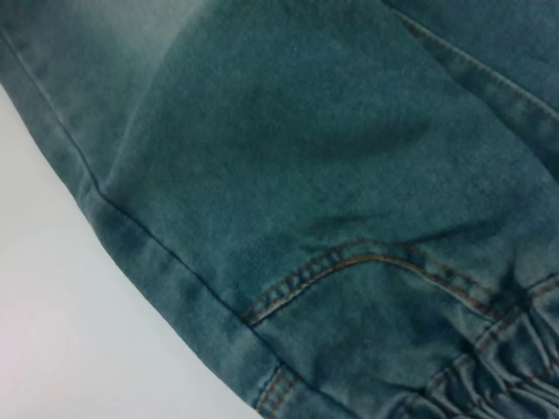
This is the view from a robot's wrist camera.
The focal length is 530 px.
Where along the depth axis is point column 124, row 370, counting from the camera? [mm] A rough figure will do. Reply in plain English. Somewhere near 250 mm.
Where along the depth axis is point column 414, row 101, counting from the camera? [mm] A rough figure will do. Reply in plain English. Somewhere near 225 mm.
Where along the depth axis is point column 113, row 368, counting from the camera? [mm] A rough figure will do. Reply in plain English. Somewhere near 252 mm.
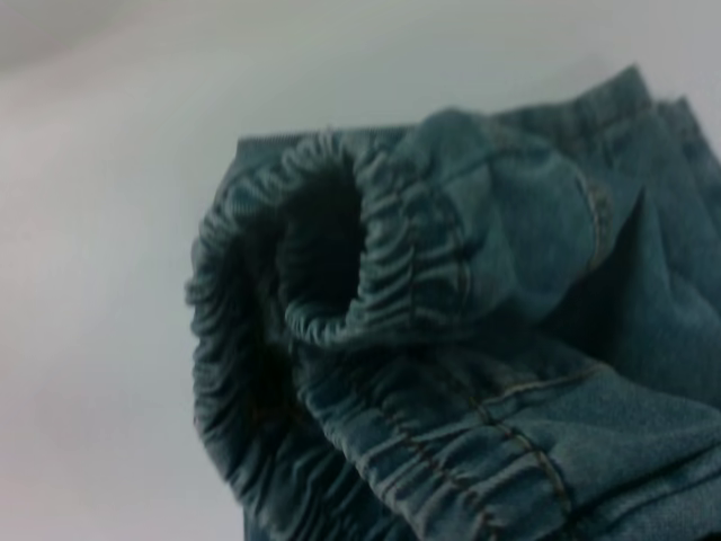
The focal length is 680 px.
Where along the depth axis is point column 525, row 109, counting from the camera? [mm] A rough figure will do. Reply in plain English. Somewhere near 287 mm.
Where along the depth axis is point column 185, row 308, counting from the camera? [mm] A rough figure will do. Reply in plain English. Somewhere near 276 mm.
Where along the depth axis is point column 141, row 160, counting from the camera? [mm] A rough figure will do. Reply in plain English. Somewhere near 297 mm.
